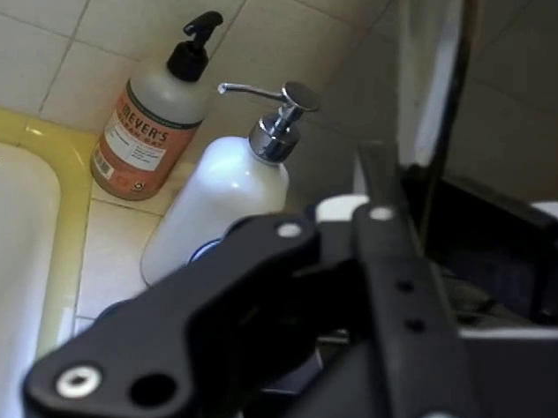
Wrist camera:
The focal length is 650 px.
From the viewpoint of this photo, the orange-label soap bottle is fifty centimetres away.
The real-world width of the orange-label soap bottle is close to six centimetres.
